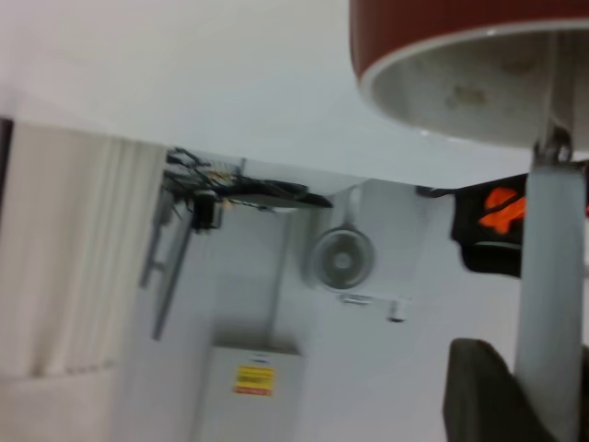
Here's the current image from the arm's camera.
Prompt: How far back from the lens is the point at (130,376) (m)? Just the number.
Response: 1.9

Prompt: Given the point at (315,222) and the point at (181,157), return the one farther from the camera.
Response: point at (315,222)

Prompt: How far back from the lens is the point at (85,331) (m)? Just the number.
Response: 0.7

Prompt: Please determine whether the point at (346,352) is closer to the camera than the point at (149,81). (yes/no)
Response: No.

